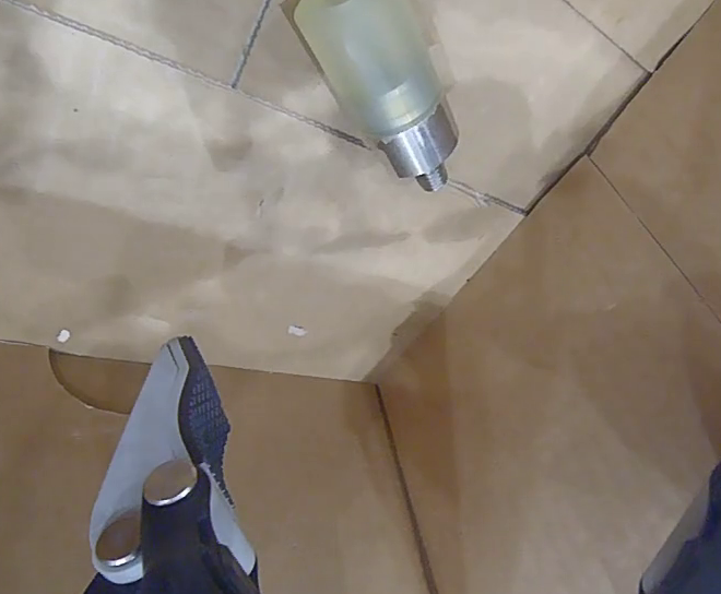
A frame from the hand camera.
Okay, the surface at (x=510, y=405) versus the translucent cylinder located at (x=382, y=62): which one's closer to the camera? Answer in a sentence. The translucent cylinder located at (x=382, y=62) sits closer.
Can you tell me which is farther away, the surface at (x=175, y=88) or the surface at (x=702, y=575)? Tell me briefly. The surface at (x=175, y=88).
Let me know the depth of the surface at (x=661, y=154). Tell me briefly. 14.2 cm.
Given the surface at (x=704, y=468) and the surface at (x=314, y=342), return the one farther from the camera. Answer in a sentence. The surface at (x=314, y=342) is further.
Depth to the surface at (x=658, y=240), please. Answer in a sentence. It's about 14.0 cm away.
How far is the translucent cylinder located at (x=382, y=62) to the surface at (x=661, y=154)? Tell me briefly. 8.9 cm or so.
